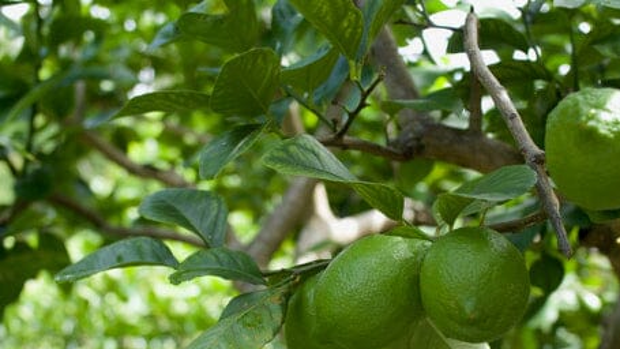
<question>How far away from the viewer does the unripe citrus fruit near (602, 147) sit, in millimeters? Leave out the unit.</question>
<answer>621</answer>
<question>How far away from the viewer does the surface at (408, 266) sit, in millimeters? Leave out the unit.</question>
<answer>665</answer>
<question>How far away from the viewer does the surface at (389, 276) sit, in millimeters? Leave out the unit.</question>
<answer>655</answer>
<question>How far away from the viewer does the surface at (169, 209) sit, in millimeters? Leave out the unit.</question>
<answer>859</answer>
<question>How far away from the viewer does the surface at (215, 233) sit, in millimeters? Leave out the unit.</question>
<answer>844</answer>
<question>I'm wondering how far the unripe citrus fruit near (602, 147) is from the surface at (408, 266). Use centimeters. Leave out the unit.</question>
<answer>12.5</answer>
